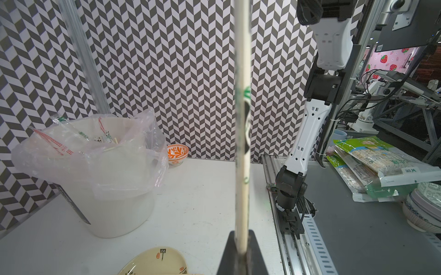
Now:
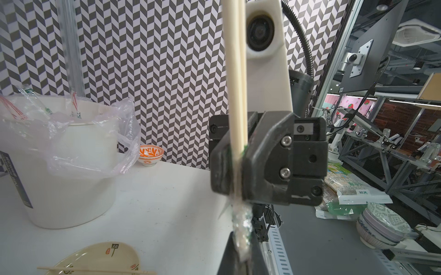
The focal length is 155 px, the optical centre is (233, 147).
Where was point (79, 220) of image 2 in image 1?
[128, 228]
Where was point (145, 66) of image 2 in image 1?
[156, 64]
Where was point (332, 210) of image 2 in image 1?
[372, 193]
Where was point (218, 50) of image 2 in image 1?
[229, 30]
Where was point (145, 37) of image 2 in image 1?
[151, 33]
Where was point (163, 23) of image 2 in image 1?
[166, 12]
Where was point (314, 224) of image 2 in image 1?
[352, 209]
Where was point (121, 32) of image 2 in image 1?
[127, 33]
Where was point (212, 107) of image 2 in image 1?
[229, 96]
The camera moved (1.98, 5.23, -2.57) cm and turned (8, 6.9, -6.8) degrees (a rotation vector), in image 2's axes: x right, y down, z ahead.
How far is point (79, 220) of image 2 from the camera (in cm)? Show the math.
Same point in image 1: (128, 228)
Lens distortion: small, but non-square pixels can throw off triangulation
Depth by eye ≈ 36.2 cm
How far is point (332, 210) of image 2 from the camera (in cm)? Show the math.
Same point in image 1: (372, 193)
Lens distortion: small, but non-square pixels can throw off triangulation
Depth by eye ≈ 57.2 cm
